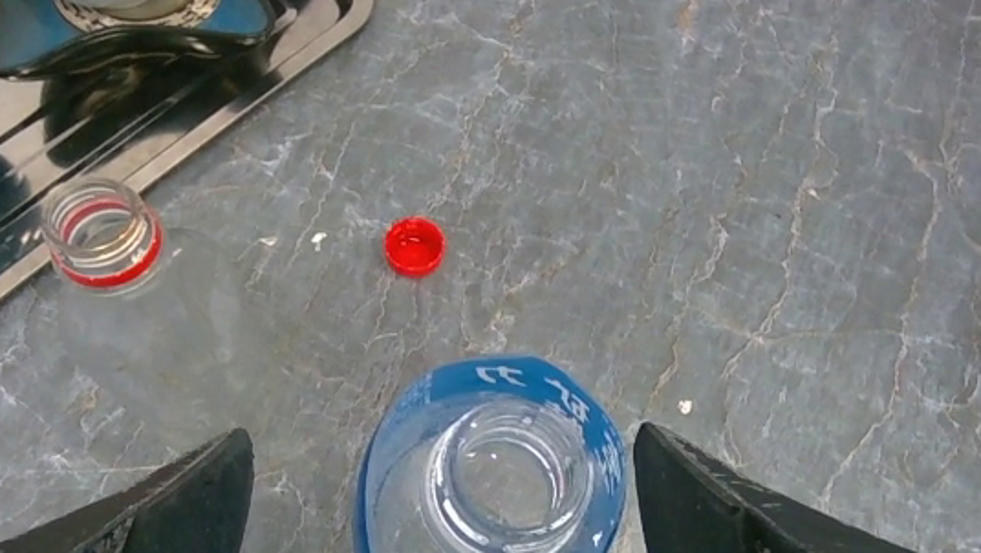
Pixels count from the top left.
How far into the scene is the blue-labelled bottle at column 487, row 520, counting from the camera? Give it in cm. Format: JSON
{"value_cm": 13.3}
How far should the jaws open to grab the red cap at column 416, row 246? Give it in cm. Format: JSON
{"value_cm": 3.2}
